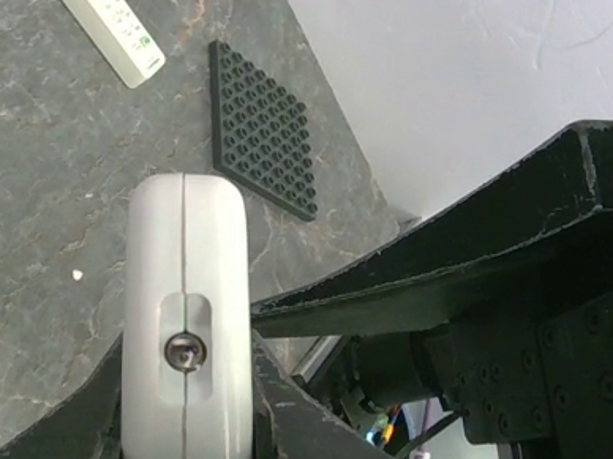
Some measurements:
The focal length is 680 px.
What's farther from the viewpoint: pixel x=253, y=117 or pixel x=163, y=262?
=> pixel x=253, y=117
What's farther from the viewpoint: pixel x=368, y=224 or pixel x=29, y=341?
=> pixel x=368, y=224
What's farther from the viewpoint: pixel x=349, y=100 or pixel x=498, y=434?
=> pixel x=349, y=100
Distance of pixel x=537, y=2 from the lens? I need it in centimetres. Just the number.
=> 73.7
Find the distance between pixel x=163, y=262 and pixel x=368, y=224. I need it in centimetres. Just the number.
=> 65.5
